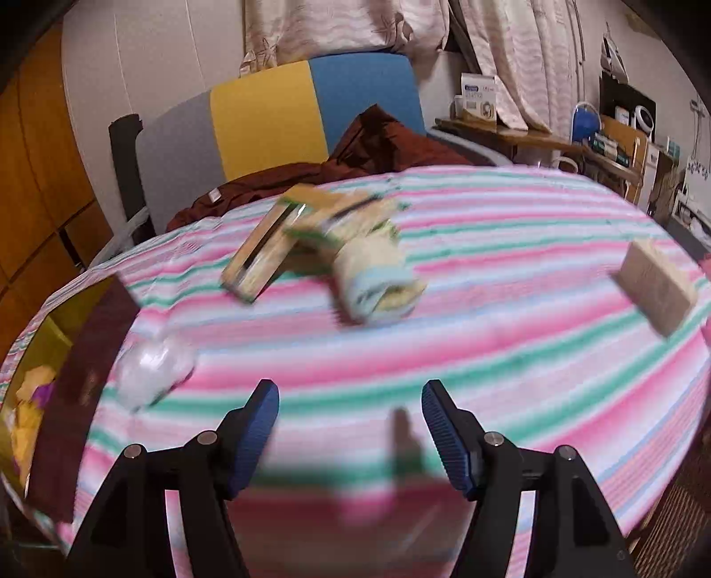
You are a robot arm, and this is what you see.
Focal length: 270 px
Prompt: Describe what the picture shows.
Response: An open black two-fingered gripper faces a bed-like or table-like surface with a pink, green and white striped cover, holding a dark-sided open box, a crumpled whitish item, a rolled cloth-like bundle beside a tan box-like item, and a beige block, with a grey, yellow and blue chair back behind.

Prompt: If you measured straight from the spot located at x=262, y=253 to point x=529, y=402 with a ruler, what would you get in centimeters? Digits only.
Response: 23.0

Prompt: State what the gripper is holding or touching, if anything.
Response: Nothing; its jaws are open and empty.

